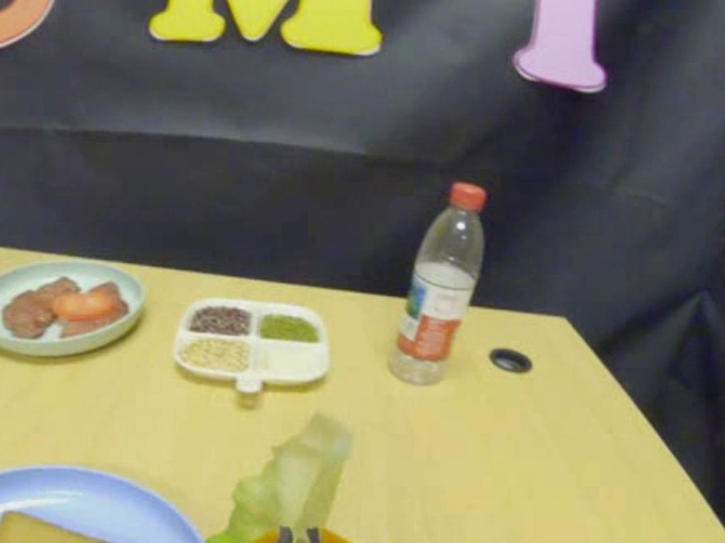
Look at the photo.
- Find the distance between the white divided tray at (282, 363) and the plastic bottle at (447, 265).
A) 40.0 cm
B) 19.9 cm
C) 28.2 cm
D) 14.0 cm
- B) 19.9 cm
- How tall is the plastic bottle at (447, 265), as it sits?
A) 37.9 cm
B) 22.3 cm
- B) 22.3 cm
